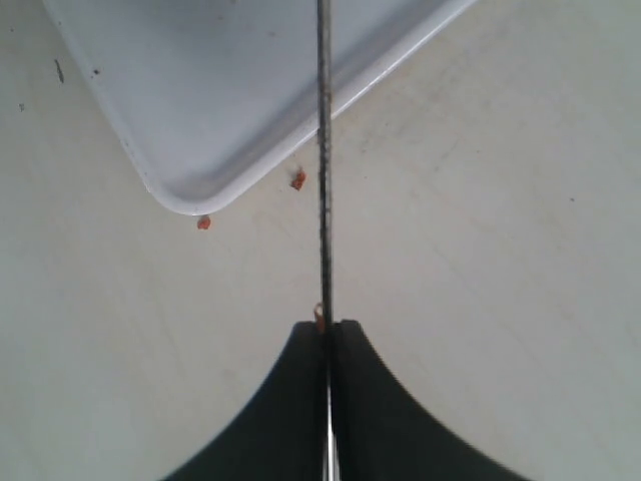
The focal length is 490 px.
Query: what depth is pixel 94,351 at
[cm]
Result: Somewhere near 25.7 cm.
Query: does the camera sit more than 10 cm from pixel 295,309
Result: Yes.
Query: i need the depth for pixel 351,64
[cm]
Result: Estimated at 20.8 cm.
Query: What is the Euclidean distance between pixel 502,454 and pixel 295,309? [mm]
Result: It's about 97 mm.
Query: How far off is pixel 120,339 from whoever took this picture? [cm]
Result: Looks like 25.1 cm.
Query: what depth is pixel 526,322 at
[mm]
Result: The depth is 184 mm.
